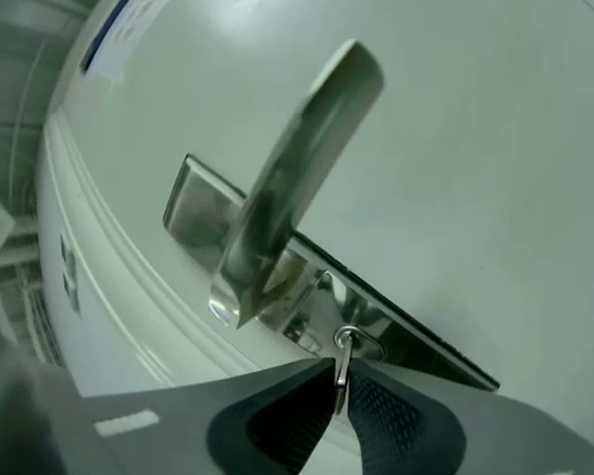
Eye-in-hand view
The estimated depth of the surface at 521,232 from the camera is 7.7 cm.
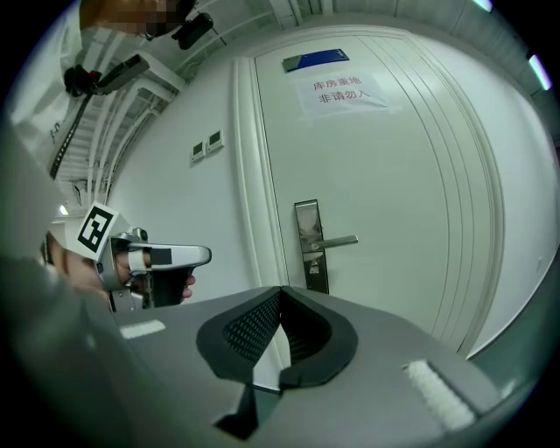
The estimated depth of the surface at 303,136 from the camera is 38.2 cm.
